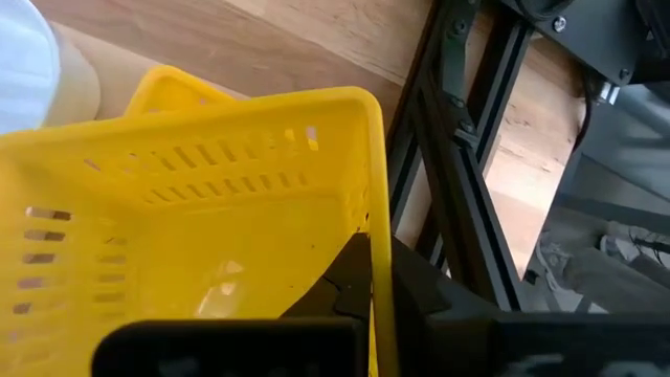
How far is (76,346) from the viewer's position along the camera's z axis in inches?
5.37

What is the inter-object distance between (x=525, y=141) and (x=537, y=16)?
0.315 feet

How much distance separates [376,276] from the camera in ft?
0.267

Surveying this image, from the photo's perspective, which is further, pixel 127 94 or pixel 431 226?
pixel 431 226

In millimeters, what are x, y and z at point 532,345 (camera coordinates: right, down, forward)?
(19, 16, 34)

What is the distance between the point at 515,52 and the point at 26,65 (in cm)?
29.0

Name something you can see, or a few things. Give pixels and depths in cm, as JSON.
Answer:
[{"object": "yellow basket", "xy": [200, 221], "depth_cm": 16.9}]

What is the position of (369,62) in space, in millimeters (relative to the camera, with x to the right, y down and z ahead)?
(19, -84, 225)

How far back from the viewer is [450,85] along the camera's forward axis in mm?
207

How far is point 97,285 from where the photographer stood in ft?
0.486

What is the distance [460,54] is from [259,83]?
127mm

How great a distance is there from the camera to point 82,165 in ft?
0.401

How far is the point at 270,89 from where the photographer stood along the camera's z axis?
0.674ft

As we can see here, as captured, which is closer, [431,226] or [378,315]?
[378,315]

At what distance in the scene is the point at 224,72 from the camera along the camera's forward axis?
19.4 cm

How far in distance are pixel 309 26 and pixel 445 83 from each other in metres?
0.090

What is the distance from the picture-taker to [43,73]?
14.7cm
